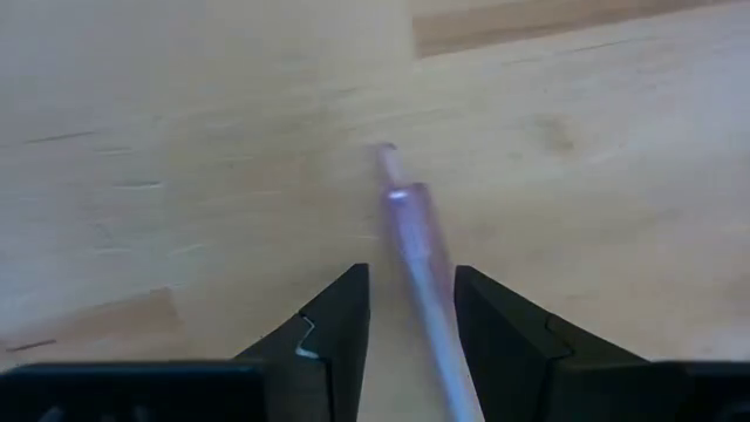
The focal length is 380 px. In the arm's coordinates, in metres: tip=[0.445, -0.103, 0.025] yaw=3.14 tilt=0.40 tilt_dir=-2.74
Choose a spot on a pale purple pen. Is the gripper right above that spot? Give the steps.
Pale purple pen: pixel (410, 236)
Spot straight below the gripper: (384, 258)
Offset right in the image: about 0.009 m
Offset up in the image: about 0.007 m
Image right, in the arm's axes = (cos(yaw), sin(yaw)) = (cos(3.14), sin(3.14)) = (-1.000, 0.002)
Image up, in the arm's axes = (-sin(yaw), cos(yaw)) = (-0.002, -1.000)
Move = offset right * image right + offset up * image up = 0.009 * (-1.000, 0.002) + 0.007 * (-0.002, -1.000) = (-0.009, -0.007) m
New position = tip + move = (0.445, -0.103) + (-0.009, -0.007) = (0.436, -0.110) m
Distance to move = sqrt((-0.009)^2 + (-0.007)^2) = 0.011 m
Lined up (within 0.02 m)? 0.011 < 0.02, so yes
